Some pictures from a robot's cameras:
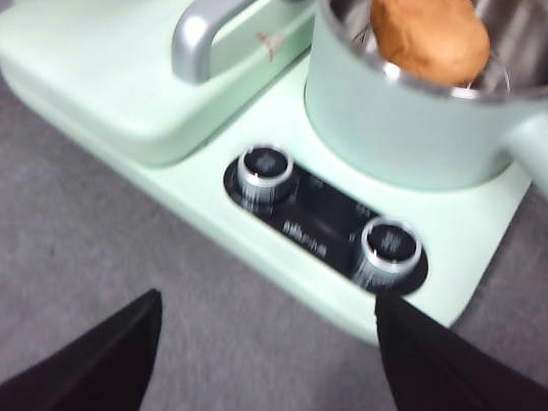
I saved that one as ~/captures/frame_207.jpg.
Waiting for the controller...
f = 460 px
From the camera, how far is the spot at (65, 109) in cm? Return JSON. {"value_cm": 29.1}
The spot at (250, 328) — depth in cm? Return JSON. {"value_cm": 29.3}
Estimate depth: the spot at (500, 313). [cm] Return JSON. {"value_cm": 31.3}
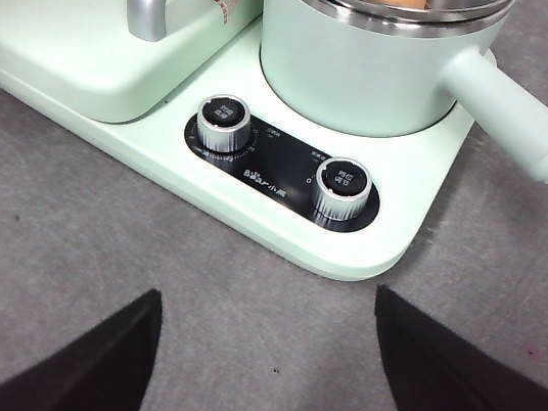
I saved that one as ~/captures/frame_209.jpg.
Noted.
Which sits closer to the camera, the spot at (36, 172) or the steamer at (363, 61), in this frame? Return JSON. {"value": "steamer at (363, 61)"}
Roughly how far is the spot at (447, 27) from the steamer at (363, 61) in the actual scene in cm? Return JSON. {"value_cm": 4.6}
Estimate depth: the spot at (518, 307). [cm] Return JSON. {"value_cm": 31.3}
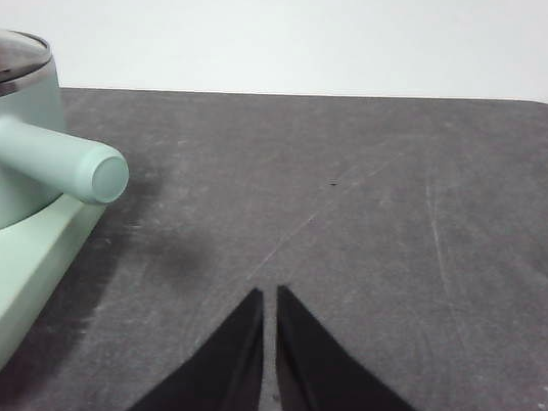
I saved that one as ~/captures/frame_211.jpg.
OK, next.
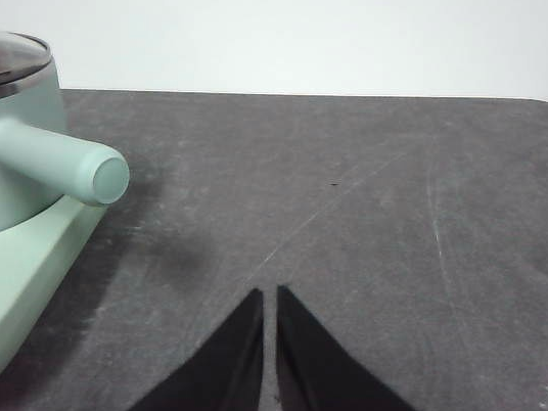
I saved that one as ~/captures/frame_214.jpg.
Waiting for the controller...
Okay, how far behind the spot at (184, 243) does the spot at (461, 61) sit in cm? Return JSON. {"value_cm": 31.4}
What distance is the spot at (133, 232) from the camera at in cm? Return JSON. {"value_cm": 38.0}
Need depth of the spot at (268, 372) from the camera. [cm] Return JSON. {"value_cm": 26.6}
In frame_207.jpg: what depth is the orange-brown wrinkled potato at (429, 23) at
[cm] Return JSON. {"value_cm": 26.4}
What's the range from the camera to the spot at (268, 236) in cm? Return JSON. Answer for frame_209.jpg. {"value_cm": 27.1}
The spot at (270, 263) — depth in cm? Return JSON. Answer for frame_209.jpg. {"value_cm": 31.3}
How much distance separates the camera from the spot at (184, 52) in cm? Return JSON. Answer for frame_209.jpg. {"value_cm": 30.3}
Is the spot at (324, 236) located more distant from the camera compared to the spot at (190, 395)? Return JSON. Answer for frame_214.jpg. {"value": true}
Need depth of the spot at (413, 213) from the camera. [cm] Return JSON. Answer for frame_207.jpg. {"value_cm": 28.5}
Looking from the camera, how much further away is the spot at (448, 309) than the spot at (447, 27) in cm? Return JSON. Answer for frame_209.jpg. {"value_cm": 6.4}
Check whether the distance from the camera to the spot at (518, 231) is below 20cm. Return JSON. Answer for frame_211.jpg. {"value": false}
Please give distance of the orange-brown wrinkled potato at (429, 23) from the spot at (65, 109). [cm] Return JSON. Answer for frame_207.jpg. {"value_cm": 22.8}
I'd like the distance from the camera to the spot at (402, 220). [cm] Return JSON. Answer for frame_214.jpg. {"value_cm": 40.8}
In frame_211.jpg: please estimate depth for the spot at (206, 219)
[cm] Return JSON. {"value_cm": 40.0}
